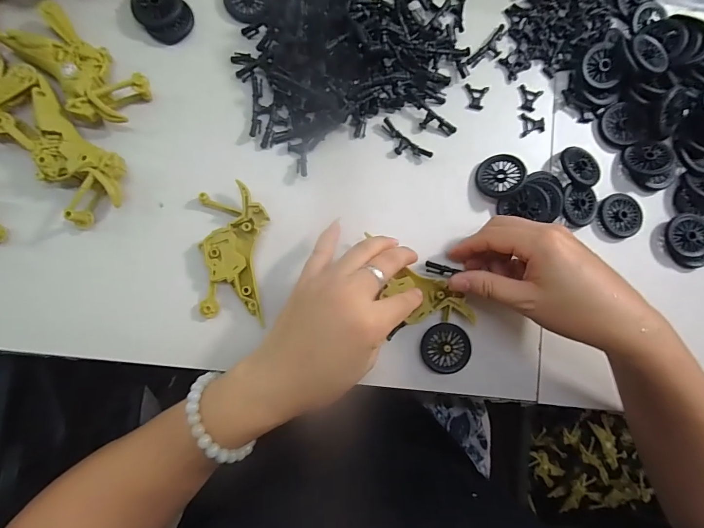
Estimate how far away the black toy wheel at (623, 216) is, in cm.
32.4
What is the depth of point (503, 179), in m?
0.306
